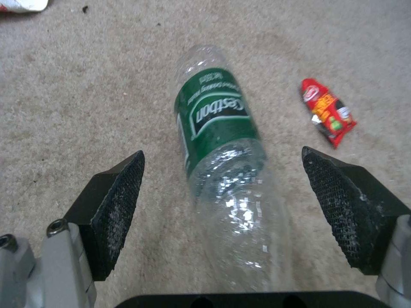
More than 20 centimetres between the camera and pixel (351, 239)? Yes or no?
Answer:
No
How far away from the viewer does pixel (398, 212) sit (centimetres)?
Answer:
7.6
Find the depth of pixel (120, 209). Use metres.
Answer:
0.095
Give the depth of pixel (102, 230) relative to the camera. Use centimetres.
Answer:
8.0
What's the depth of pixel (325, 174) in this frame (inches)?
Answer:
4.2
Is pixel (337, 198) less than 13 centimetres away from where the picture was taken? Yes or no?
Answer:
Yes
